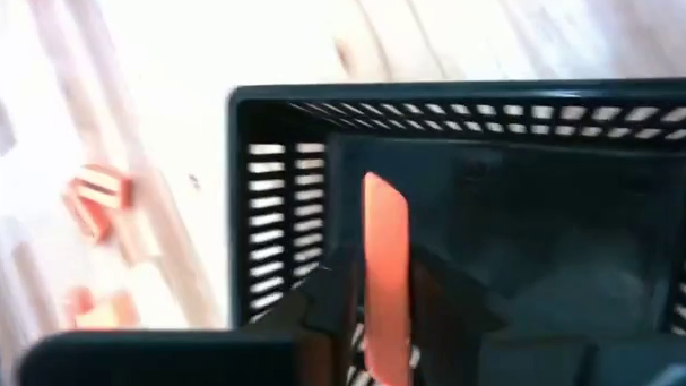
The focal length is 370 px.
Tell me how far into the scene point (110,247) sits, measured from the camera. roughly 275mm
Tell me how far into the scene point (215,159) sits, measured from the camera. roughly 211mm
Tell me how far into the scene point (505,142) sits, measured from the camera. roughly 135mm
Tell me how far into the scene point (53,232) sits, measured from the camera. roughly 311mm
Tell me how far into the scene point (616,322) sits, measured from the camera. roughly 128mm
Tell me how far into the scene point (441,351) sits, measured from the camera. roughly 74mm
